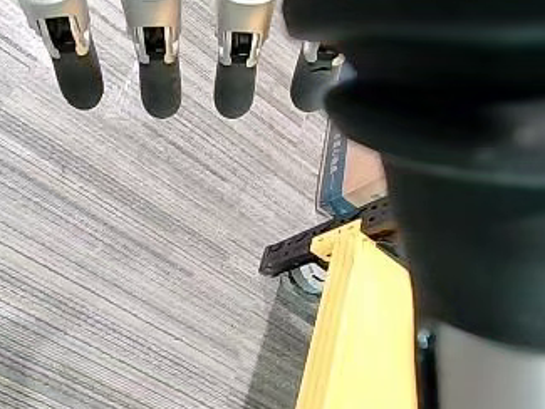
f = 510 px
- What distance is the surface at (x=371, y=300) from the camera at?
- about 64.6 centimetres
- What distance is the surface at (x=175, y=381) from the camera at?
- about 64.6 centimetres
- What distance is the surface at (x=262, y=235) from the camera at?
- about 80.8 centimetres
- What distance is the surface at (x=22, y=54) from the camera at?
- about 64.9 centimetres
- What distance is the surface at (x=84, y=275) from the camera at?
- about 61.3 centimetres
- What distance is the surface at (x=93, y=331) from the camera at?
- about 60.0 centimetres
